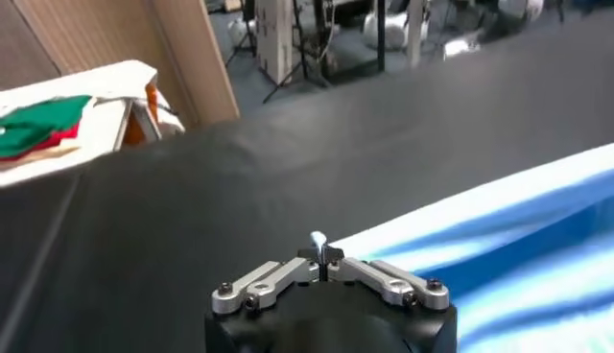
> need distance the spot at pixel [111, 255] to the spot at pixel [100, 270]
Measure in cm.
~1.8 cm
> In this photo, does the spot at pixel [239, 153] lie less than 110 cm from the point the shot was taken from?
yes
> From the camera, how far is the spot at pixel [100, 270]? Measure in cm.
It's 33.1 cm away.
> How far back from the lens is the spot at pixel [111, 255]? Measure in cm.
It's roughly 34.4 cm from the lens.
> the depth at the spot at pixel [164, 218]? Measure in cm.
37.7 cm, roughly.
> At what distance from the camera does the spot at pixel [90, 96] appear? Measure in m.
It's about 0.691 m away.
